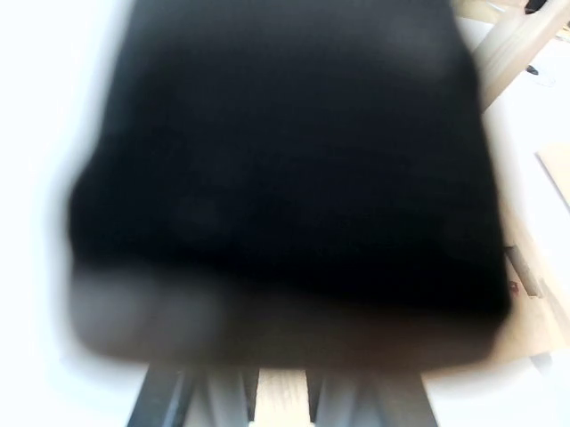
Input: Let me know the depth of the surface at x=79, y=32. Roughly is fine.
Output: Approximately 18 centimeters.
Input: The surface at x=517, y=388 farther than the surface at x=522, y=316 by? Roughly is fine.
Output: Approximately 4 centimeters.
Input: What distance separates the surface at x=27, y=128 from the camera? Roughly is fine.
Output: Approximately 15 centimeters.
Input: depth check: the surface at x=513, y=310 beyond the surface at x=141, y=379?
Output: Yes.
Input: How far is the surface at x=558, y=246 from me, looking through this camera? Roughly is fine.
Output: Approximately 24 centimeters.
